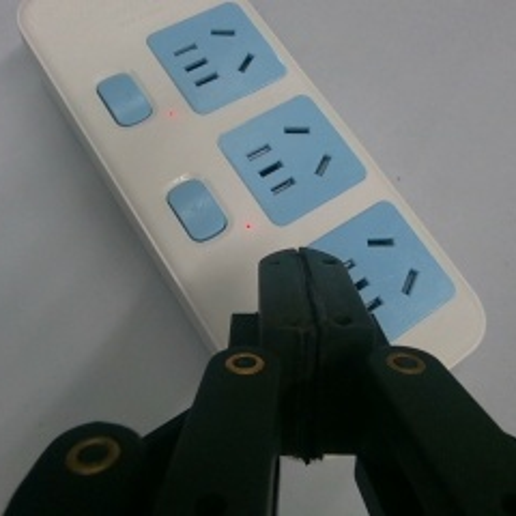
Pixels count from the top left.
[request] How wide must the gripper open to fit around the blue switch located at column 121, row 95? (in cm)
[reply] For the blue switch located at column 121, row 95, the width is 1.1 centimeters.
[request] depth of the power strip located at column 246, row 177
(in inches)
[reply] The power strip located at column 246, row 177 has a depth from the camera of 5.3 inches.
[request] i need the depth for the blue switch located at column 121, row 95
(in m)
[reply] The depth of the blue switch located at column 121, row 95 is 0.139 meters.
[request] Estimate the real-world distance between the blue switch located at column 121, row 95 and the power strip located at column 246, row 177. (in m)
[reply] The direct distance between the blue switch located at column 121, row 95 and the power strip located at column 246, row 177 works out to 0.045 meters.
